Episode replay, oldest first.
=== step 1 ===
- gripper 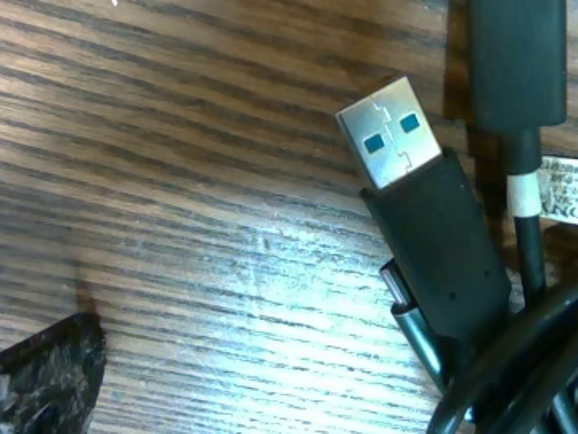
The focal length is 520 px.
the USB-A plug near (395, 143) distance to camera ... 3 in
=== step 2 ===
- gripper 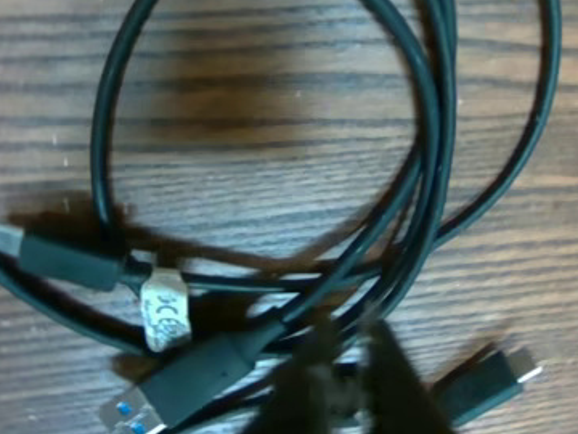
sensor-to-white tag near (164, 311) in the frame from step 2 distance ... 5 in
